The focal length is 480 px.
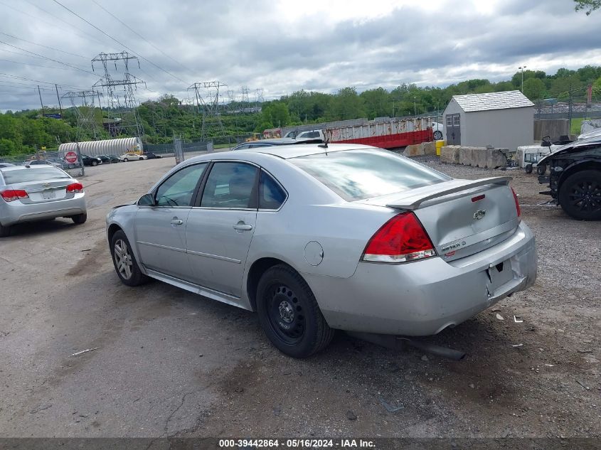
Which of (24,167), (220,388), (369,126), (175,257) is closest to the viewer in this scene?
(220,388)

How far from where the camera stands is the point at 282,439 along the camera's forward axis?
283cm

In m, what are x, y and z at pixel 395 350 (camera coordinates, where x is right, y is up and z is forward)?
(0.66, -0.87, 3.31)

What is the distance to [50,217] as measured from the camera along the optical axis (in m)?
10.4

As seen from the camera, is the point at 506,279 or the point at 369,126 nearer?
the point at 506,279

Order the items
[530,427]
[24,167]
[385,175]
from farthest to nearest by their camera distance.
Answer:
[24,167] → [385,175] → [530,427]

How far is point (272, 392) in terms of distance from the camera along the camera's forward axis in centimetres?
334

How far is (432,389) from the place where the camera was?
3213 mm

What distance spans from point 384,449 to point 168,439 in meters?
1.30

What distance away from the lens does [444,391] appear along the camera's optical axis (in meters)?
3.18

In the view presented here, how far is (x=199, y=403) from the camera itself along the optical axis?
3.27m

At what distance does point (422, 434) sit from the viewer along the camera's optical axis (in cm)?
277

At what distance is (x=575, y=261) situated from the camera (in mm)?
5598

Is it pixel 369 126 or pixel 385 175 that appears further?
pixel 369 126

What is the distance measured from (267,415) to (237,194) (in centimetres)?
189

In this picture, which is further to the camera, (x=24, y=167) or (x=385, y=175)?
(x=24, y=167)

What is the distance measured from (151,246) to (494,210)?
11.5ft

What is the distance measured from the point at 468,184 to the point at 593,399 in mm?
1600

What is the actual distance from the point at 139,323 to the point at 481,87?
3235 inches

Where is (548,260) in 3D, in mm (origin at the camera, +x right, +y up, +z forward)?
(2965, -426, 5727)

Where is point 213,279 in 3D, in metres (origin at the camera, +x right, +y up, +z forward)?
(-0.80, -0.50, 4.38)

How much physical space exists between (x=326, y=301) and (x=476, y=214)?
1.25m

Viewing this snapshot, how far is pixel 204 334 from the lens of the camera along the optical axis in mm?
4426
